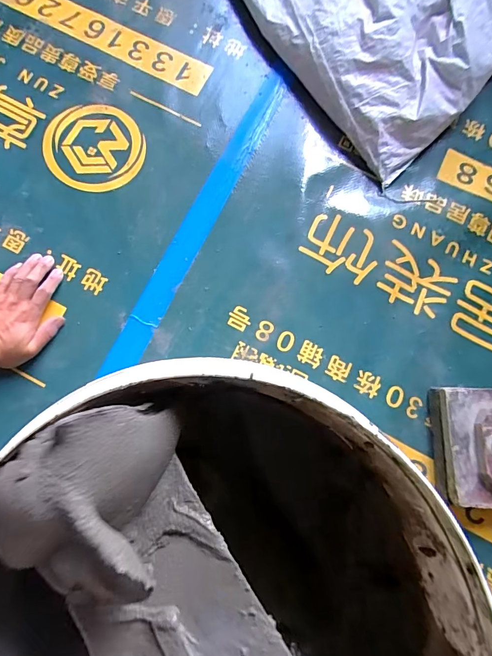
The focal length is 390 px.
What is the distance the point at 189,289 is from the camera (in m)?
0.598

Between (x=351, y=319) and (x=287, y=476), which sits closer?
(x=287, y=476)

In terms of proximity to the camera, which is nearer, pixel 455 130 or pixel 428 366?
pixel 428 366

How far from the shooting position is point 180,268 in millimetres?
597

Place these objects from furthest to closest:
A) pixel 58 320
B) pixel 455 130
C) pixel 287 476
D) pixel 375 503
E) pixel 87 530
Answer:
pixel 455 130
pixel 58 320
pixel 287 476
pixel 375 503
pixel 87 530

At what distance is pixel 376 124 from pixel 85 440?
65.5cm

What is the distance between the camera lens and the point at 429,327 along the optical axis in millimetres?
631

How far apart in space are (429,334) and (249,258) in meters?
0.299

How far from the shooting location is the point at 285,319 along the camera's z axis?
60.9 centimetres

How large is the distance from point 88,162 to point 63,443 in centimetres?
56.9

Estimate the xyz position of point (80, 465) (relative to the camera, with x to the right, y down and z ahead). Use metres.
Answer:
(-0.083, 0.068, 0.189)

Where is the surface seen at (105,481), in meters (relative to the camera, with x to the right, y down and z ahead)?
(-0.072, 0.077, 0.194)

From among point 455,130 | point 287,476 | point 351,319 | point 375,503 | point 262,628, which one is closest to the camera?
point 262,628

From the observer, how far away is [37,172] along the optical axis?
600 millimetres

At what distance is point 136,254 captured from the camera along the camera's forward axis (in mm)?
591

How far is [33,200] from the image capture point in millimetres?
590

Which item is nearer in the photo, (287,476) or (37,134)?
(287,476)

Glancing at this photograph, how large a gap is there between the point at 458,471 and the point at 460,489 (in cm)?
2.2

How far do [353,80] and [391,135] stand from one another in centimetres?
10.8

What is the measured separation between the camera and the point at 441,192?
0.671 metres

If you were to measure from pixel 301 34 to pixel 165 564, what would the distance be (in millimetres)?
766

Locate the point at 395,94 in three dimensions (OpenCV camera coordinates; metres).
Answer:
(0.234, -0.376, 0.632)

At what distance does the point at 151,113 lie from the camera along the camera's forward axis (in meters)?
0.650
